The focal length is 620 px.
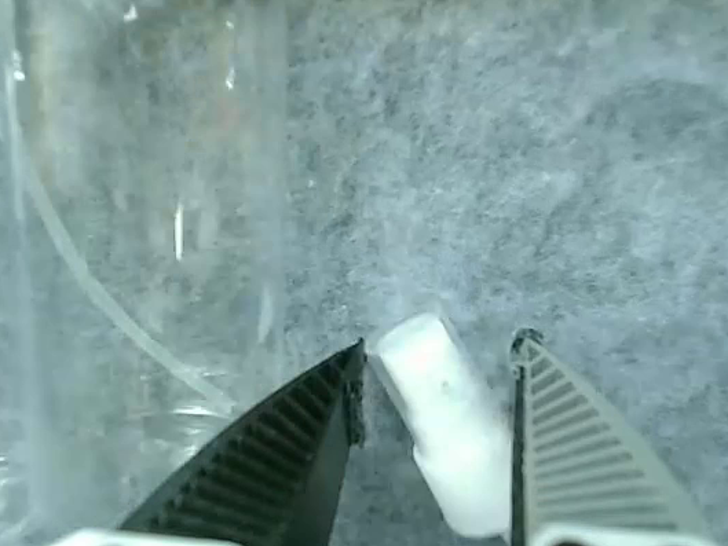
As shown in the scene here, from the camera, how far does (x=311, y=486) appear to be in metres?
0.098

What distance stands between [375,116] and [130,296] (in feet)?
0.205

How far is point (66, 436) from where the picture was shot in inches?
5.47

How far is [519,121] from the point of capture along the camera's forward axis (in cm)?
12.0

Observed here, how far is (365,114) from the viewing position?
0.394ft

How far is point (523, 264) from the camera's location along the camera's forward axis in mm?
127

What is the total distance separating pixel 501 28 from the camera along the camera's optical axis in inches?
4.55

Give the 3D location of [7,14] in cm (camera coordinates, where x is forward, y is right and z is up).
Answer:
(11.8, -6.6, 4.8)

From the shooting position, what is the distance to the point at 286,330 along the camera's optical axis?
0.132 m

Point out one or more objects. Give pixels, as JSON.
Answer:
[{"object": "clear bottle", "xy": [150, 219]}]

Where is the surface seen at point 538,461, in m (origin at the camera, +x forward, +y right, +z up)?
(0.092, 0.026, -0.028)

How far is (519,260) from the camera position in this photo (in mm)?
127

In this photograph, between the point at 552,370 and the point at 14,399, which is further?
the point at 14,399

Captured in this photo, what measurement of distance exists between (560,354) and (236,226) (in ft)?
0.242

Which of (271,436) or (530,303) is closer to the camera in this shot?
(271,436)

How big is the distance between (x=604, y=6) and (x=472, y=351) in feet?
0.236

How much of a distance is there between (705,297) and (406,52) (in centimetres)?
8.0
